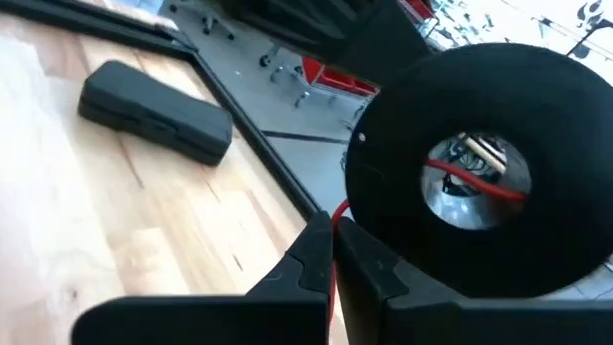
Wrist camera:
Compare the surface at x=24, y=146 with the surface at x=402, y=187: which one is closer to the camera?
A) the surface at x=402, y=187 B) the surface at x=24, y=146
A) the surface at x=402, y=187

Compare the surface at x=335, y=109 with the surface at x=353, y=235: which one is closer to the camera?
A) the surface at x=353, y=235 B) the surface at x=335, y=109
A) the surface at x=353, y=235

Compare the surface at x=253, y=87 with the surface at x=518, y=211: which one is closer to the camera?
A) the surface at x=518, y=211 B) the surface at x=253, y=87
A) the surface at x=518, y=211

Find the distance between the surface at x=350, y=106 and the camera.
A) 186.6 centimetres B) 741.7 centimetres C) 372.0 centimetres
C) 372.0 centimetres

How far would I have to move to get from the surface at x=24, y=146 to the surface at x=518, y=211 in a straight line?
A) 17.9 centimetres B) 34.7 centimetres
B) 34.7 centimetres

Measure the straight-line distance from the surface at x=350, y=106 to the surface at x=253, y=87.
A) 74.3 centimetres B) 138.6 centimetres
B) 138.6 centimetres

